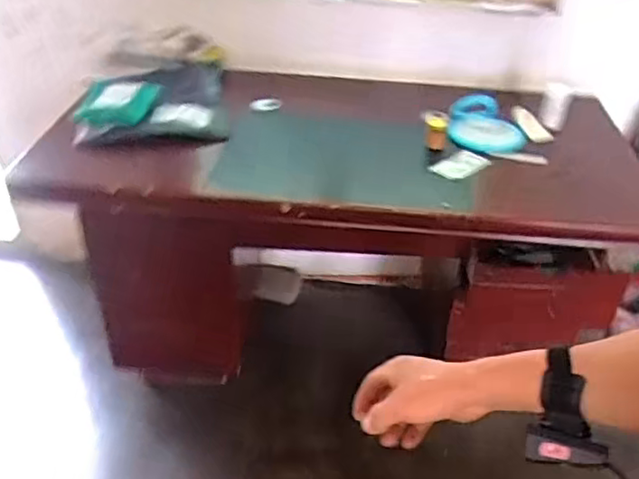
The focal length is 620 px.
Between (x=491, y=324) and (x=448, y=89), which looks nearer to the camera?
(x=491, y=324)

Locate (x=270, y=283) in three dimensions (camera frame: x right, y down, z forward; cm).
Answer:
(-16.1, 14.9, 207.2)

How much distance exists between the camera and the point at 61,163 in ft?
4.520

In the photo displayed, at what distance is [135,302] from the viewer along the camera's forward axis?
1.538 metres

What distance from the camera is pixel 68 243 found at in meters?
2.010

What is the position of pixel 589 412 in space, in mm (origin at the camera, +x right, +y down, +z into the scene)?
(229, 147, 510)

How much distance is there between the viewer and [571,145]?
5.179 feet

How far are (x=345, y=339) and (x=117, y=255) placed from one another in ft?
2.140

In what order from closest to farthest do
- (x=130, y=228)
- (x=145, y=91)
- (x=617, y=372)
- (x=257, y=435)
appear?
(x=617, y=372) → (x=130, y=228) → (x=145, y=91) → (x=257, y=435)

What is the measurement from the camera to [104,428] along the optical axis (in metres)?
1.561

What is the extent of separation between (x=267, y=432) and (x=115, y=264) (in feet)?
2.093

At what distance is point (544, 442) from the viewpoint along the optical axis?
526mm

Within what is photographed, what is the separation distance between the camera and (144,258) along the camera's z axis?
4.736ft

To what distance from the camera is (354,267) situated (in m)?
2.101

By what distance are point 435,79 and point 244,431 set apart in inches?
43.93

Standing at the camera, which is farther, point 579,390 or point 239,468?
point 239,468

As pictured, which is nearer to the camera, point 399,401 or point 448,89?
point 399,401

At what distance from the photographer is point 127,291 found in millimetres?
1508

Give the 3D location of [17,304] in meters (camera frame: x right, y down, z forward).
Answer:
(-1.084, 0.238, 2.276)

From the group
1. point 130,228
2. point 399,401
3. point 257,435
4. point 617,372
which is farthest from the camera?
point 257,435

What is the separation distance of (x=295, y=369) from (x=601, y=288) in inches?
32.55

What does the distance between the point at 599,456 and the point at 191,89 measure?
137.0 cm

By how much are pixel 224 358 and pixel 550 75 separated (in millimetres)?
1288
